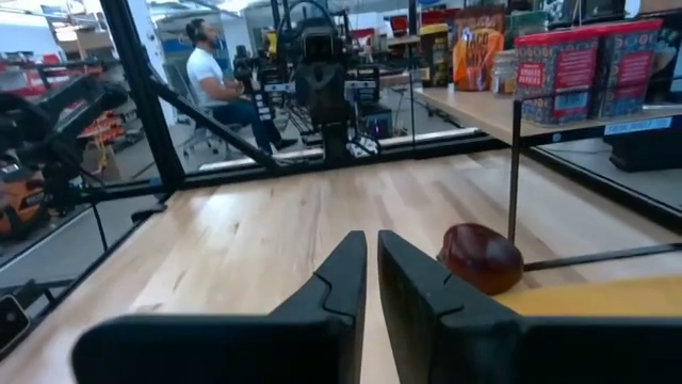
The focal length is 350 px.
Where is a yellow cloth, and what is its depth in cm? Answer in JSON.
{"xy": [643, 297], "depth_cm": 28.9}
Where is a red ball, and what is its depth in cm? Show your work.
Position in the image: (480, 255)
Edges: (444, 233), (518, 280)
Apparent span = √((518 − 444)² + (280 − 233)²) = 88 px
Physical span ≈ 7.6 cm
Depth = focal length × physical span ÷ apparent span = 350 × 7.6 ÷ 88 = 30.2 cm
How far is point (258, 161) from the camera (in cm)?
71.9
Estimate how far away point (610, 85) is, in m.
0.294
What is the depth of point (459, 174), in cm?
58.4
